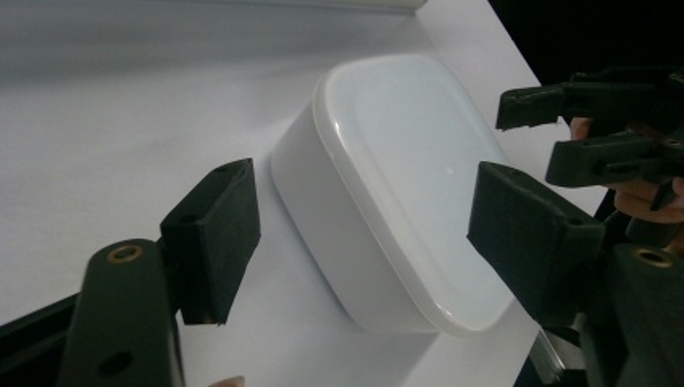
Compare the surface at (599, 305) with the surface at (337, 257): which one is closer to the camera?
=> The surface at (599, 305).
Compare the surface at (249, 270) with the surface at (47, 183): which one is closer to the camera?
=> The surface at (47, 183).
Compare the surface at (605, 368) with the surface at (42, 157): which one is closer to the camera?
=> The surface at (605, 368).
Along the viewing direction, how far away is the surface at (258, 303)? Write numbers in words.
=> Fifteen centimetres.
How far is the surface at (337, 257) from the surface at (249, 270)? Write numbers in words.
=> Four centimetres.
